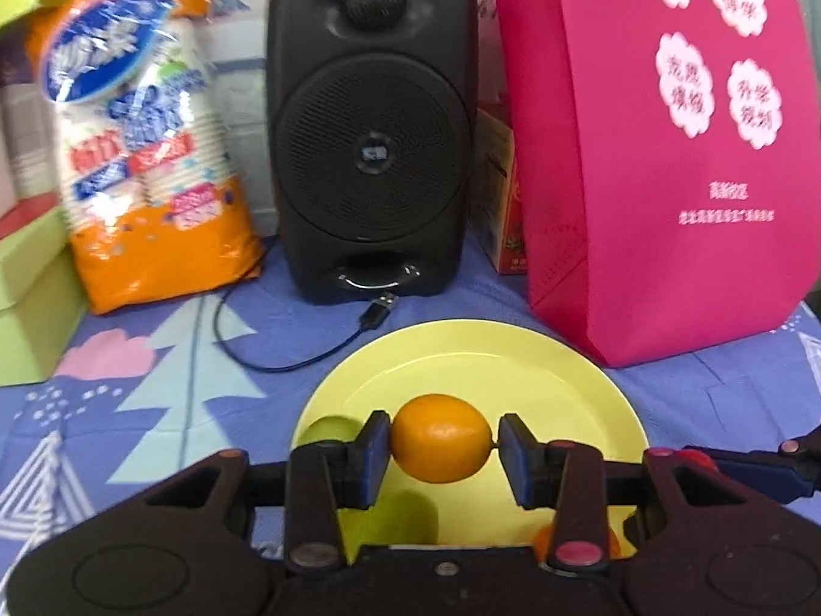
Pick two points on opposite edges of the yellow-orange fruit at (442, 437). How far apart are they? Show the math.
True size ≈ 2.9 cm
Endpoints: (442, 394), (442, 484)
Size in pixels = 484 - 394 = 90 px
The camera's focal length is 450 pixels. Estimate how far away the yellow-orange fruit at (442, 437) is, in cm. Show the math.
Distance = focal length * true size / size in pixels = 450 * 2.9 / 90 = 14.5 cm
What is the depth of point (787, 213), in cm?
29.8
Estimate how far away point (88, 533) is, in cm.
5.1
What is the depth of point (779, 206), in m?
0.294
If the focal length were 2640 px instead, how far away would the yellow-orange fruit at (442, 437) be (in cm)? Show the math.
Distance = focal length * true size / size in pixels = 2640 * 2.9 / 90 = 85.1 cm
